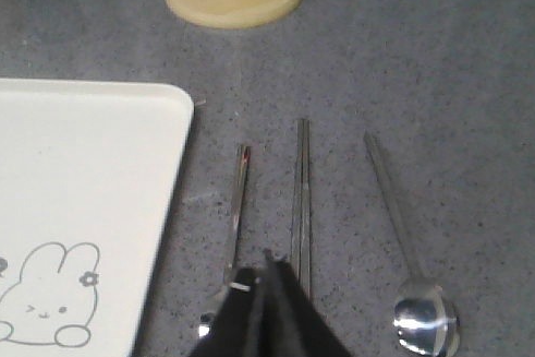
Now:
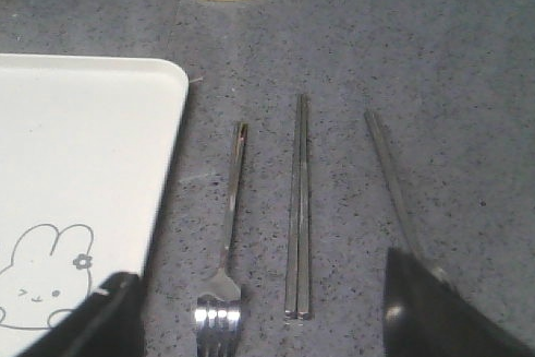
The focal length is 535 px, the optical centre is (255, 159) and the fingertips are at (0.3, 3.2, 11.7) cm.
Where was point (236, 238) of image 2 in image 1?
[239, 256]
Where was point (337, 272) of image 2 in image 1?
[338, 290]
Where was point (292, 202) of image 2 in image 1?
[294, 222]
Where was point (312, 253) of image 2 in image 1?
[313, 271]
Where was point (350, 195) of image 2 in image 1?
[350, 216]
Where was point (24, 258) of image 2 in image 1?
[32, 275]
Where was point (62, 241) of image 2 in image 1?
[69, 259]
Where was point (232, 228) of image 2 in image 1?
[235, 247]
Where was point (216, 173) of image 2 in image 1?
[219, 193]
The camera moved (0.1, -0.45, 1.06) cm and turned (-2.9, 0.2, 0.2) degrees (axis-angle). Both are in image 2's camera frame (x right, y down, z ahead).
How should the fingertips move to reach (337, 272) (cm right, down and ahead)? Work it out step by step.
In image 1: (338, 290)
Lens distortion: small
Corrected for the turn = (338, 290) rotated by (2.9, -0.2, -0.2) degrees = (336, 261)
Shift in y = 261 - 272 = -11 px
Pixels from centre = 261 - 159 = 102 px
Depth = (focal length * move down - pixels from centre * move ahead) / shift = (535 * (-0.45) - 102 * 1.06) / (-11) = (-240.75 - 108.12) / (-11) = -348.87 / (-11) = 31.7 cm
Right of the camera = (x - centre x) * depth / focal length = (337 - 255) * 31.7 / 535 = 4.9 cm
Down from the camera = (y - centre y) * depth / focal length = (272 - 159) * 31.7 / 535 = 6.7 cm
From the fingertips = (right, down, depth) - fingertips = (4.9, 6.7, 31.7) - (0.3, 3.2, 11.7) = (4.6, 3.5, 20.0) cm
Is that point where the fingertips would close? no
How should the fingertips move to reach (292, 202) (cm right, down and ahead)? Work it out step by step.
In image 1: (294, 222)
Lens distortion: small
Corrected for the turn = (294, 222) rotated by (2.9, -0.2, -0.2) degrees = (292, 195)
Shift in y = 195 - 202 = -7 px, too small to triangulate
Depth ≈ 35.2 cm
Right of the camera = (x - centre x) * depth / focal length = (292 - 255) * 35.2 / 535 = 2.4 cm
Down from the camera = (y - centre y) * depth / focal length = (202 - 159) * 35.2 / 535 = 2.8 cm
From the fingertips = (right, down, depth) - fingertips = (2.4, 2.8, 35.2) - (0.3, 3.2, 11.7) = (2.1, -0.4, 23.5) cm
Is that point where the fingertips would close? no
